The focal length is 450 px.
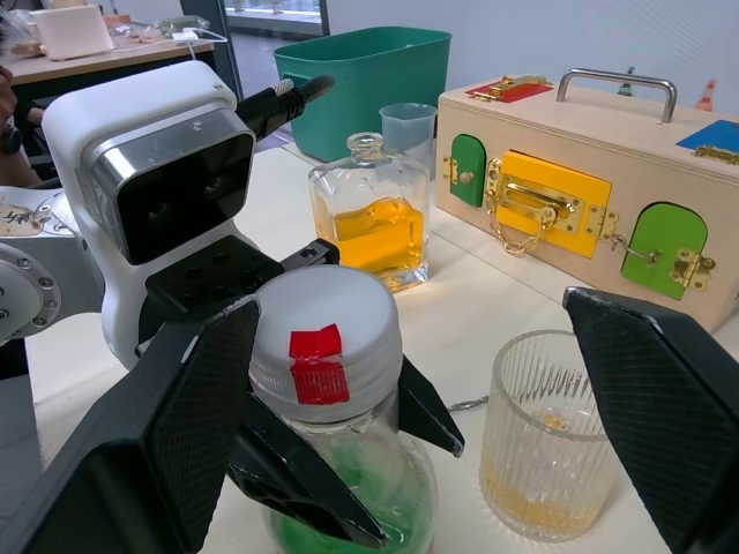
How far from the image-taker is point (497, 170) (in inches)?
17.24

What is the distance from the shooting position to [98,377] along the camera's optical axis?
1.152ft

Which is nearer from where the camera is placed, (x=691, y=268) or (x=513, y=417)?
(x=513, y=417)

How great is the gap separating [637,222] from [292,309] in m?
0.325

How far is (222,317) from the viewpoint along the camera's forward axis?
80 mm

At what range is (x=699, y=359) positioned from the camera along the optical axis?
0.214 ft

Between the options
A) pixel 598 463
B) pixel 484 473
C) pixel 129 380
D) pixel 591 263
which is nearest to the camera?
pixel 129 380

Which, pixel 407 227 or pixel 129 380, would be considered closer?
pixel 129 380

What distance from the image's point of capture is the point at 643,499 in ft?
0.250

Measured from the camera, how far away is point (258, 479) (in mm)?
115

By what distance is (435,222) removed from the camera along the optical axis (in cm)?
52.4

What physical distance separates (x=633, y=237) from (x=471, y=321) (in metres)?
0.143

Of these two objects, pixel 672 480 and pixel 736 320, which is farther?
pixel 736 320

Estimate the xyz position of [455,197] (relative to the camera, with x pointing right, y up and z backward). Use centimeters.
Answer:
(9.8, 8.5, -51.1)

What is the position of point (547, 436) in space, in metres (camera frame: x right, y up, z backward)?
(0.079, -0.071, -0.197)

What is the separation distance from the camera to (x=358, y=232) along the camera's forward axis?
1.231ft

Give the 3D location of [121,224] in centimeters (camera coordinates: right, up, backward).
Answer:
(-6.4, 1.3, -11.7)

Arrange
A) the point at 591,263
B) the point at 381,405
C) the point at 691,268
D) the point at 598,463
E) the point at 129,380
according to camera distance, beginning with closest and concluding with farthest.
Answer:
1. the point at 129,380
2. the point at 381,405
3. the point at 598,463
4. the point at 691,268
5. the point at 591,263

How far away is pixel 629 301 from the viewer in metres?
0.083

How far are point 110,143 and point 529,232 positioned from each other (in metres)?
0.388

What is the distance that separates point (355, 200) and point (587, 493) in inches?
9.84

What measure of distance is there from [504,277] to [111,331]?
34.9cm
